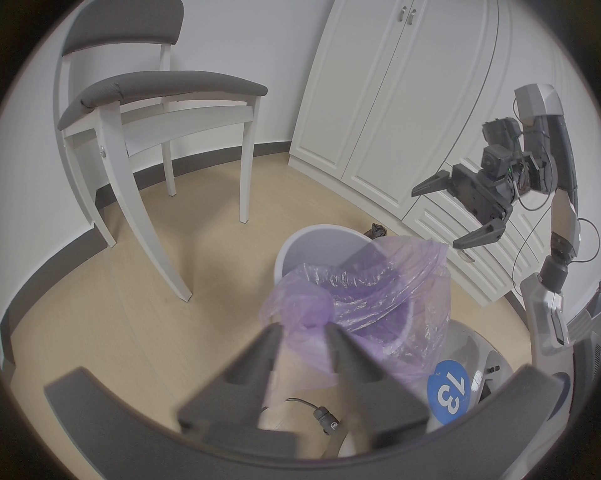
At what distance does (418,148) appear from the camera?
553 millimetres

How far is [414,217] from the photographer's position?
2.310 ft

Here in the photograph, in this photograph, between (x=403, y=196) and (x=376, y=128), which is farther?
(x=403, y=196)

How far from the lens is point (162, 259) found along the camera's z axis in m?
0.23

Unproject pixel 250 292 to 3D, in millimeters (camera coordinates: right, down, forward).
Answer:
(-132, 139, 411)

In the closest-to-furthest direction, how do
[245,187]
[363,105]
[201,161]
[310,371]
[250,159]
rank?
[310,371] < [250,159] < [245,187] < [363,105] < [201,161]

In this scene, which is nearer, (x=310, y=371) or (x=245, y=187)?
(x=310, y=371)

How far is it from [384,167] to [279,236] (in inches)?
23.87

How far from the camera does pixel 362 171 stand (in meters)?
0.77

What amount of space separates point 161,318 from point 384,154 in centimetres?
102.1

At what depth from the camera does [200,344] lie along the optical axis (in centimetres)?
28.8

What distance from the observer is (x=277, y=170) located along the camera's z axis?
964mm

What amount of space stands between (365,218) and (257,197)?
568 millimetres

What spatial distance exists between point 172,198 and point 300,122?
2.631ft

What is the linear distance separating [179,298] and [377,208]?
0.94 meters

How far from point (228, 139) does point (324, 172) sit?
59.8cm

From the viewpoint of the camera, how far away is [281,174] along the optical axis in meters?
0.94

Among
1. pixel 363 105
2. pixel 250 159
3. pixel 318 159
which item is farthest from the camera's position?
pixel 318 159

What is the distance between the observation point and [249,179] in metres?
0.47

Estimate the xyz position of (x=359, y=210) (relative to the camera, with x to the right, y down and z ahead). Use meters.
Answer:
(0.342, -0.175, 0.882)

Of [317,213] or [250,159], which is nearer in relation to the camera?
[250,159]

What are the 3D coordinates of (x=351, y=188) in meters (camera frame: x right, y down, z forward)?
(0.296, -0.294, 0.865)

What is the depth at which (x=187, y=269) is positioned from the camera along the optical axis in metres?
0.40
